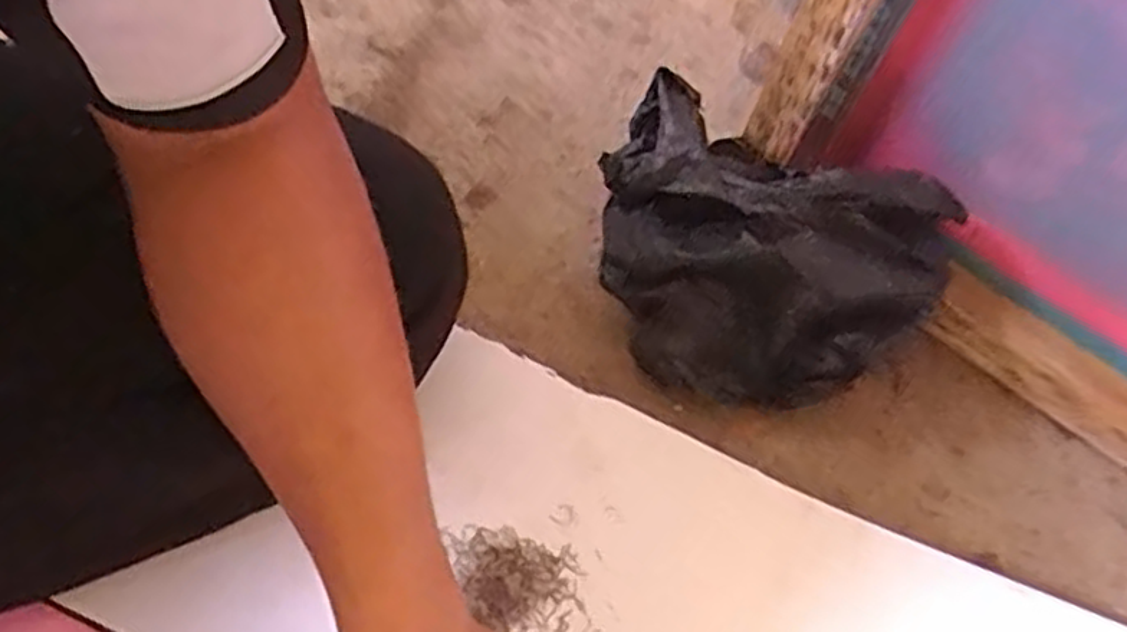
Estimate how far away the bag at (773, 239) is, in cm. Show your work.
Endpoints: (597, 160), (940, 298)
Physical size ~ 22.4 cm
Size in the image = sqrt((940 - 597)**2 + (298 - 160)**2) = 370 px
Focal length ~ 930 px
Distance from the camera = focal length * physical size / size in the image = 930 * 22.4 / 370 = 56.3 cm
